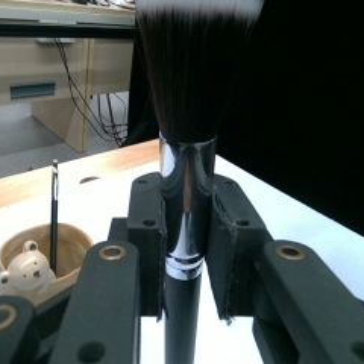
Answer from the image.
How far away from the viewer does the spot at (176, 147) sit?
Options: 44 millimetres | 286 millimetres | 83 millimetres | 154 millimetres
83 millimetres

How far away from the viewer does the upright brush at (188, 152) sit?
Options: 83 millimetres | 56 millimetres | 182 millimetres | 122 millimetres
83 millimetres

How far away from the viewer does the spot at (64, 64) sit?
Options: 2776 millimetres | 5218 millimetres | 1477 millimetres
1477 millimetres

How far away from the viewer does the spot at (0, 125) sit?
Options: 3582 millimetres | 1894 millimetres
1894 millimetres

